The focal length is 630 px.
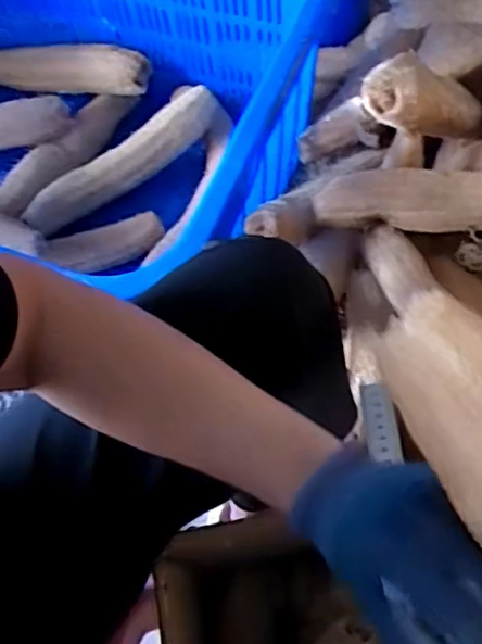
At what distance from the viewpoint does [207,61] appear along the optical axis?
3.303 ft

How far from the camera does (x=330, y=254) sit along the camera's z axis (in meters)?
0.844

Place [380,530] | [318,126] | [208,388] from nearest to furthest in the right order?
1. [380,530]
2. [208,388]
3. [318,126]

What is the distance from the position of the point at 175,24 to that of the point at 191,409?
0.785m

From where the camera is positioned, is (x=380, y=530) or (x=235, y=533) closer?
(x=380, y=530)

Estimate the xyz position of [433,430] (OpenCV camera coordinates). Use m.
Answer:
(0.088, 0.049, 0.282)

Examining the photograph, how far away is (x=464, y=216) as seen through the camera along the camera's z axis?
71.6 cm

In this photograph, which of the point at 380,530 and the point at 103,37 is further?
the point at 103,37

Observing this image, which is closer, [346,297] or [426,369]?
[426,369]

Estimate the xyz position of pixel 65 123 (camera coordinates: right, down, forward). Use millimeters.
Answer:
(-271, -310, 1001)

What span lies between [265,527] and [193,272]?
0.225 metres

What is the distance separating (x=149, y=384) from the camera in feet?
1.228

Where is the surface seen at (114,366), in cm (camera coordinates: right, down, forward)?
(-7.2, 2.5, 37.4)

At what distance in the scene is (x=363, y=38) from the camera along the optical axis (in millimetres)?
1044

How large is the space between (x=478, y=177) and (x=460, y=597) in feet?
1.796

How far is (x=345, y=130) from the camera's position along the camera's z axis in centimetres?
89.7

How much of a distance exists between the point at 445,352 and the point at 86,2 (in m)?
0.947

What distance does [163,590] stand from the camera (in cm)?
51.9

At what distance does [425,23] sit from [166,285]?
618 millimetres

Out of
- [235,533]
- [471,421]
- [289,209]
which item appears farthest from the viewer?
[289,209]

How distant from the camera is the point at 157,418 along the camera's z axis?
0.383 metres

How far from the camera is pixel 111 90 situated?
103.3 centimetres

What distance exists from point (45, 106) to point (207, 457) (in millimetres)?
786
